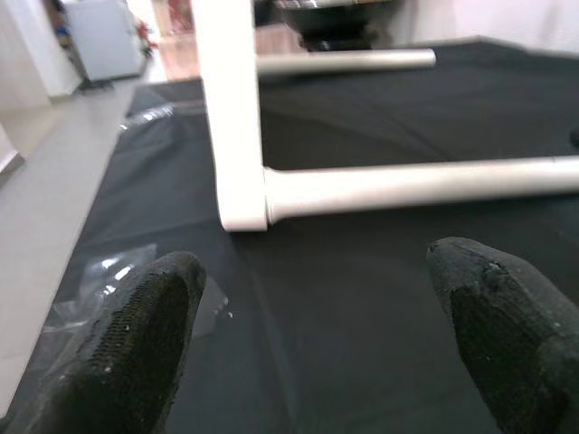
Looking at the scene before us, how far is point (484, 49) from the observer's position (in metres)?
0.826

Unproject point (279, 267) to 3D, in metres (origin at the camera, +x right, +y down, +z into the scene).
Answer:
(-0.012, 0.040, 0.288)

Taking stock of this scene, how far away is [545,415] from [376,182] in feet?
0.892

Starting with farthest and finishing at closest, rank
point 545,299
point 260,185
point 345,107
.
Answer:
point 345,107, point 260,185, point 545,299

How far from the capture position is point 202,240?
0.316 m

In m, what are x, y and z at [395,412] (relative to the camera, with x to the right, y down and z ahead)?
(0.055, 0.106, 0.197)

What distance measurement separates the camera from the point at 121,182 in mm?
418

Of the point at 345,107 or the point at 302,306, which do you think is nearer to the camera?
the point at 302,306

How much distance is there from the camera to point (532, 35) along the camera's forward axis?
803mm

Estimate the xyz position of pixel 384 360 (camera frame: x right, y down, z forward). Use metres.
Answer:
(0.055, 0.087, 0.222)

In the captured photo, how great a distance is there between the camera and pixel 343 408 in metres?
0.205

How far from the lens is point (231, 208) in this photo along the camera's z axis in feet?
1.020

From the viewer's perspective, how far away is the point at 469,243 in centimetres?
8.4

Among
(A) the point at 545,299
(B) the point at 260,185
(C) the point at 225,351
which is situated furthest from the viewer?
(B) the point at 260,185

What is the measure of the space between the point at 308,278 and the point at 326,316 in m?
0.036

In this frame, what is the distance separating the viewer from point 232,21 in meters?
0.256

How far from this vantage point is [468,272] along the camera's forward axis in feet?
0.262

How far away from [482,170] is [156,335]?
327 mm

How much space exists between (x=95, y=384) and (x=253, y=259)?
9.38 inches

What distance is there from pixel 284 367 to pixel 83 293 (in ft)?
0.561

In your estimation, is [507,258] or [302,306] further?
[302,306]

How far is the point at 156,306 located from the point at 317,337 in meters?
0.183
